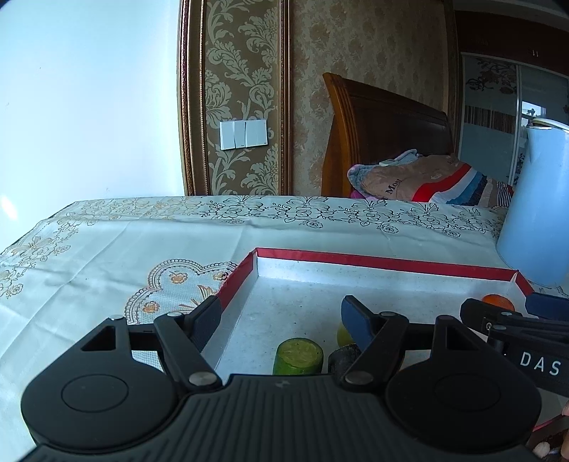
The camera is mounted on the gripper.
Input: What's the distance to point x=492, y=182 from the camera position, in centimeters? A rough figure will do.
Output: 159 centimeters
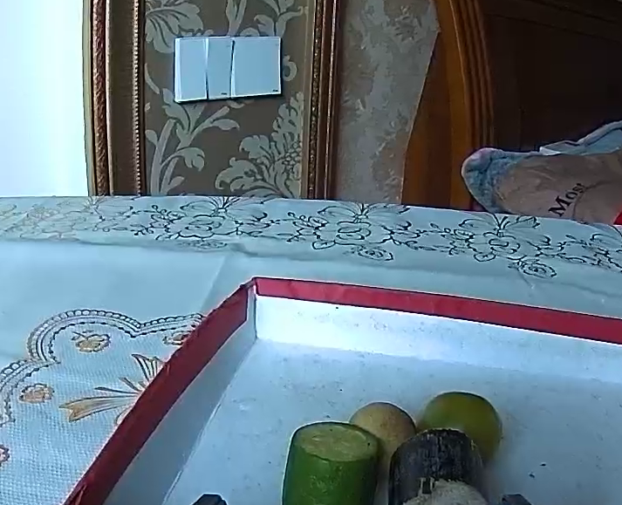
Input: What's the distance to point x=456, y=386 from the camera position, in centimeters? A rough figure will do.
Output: 30 centimeters
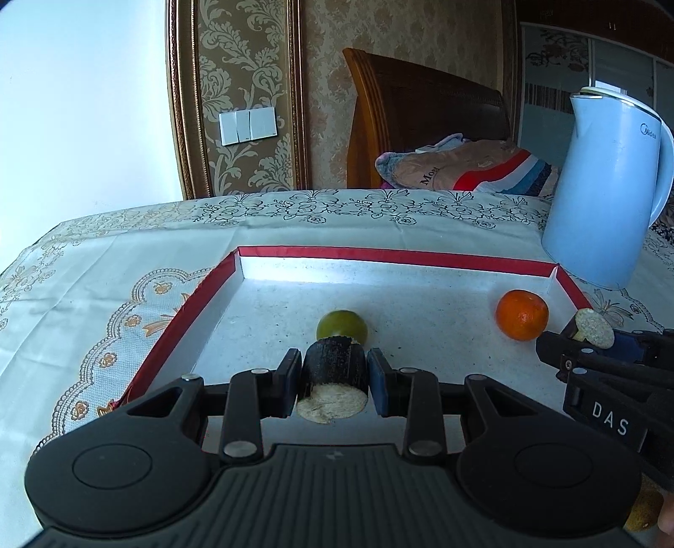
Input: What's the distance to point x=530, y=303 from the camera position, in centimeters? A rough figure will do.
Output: 20 centimeters
